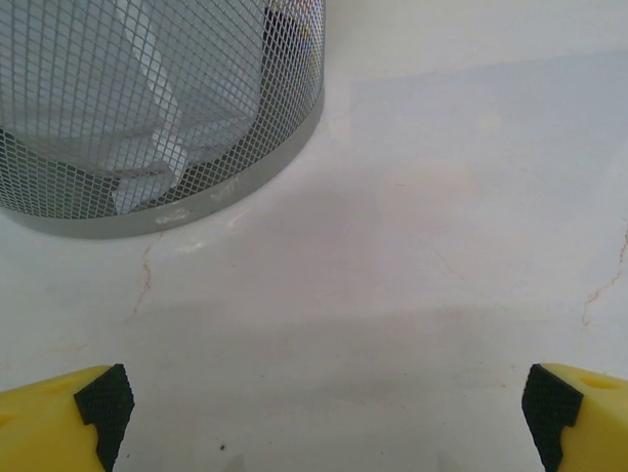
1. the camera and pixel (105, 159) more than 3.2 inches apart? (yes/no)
Yes
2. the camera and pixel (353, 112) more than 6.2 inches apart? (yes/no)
Yes
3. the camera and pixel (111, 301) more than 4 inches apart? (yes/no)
Yes
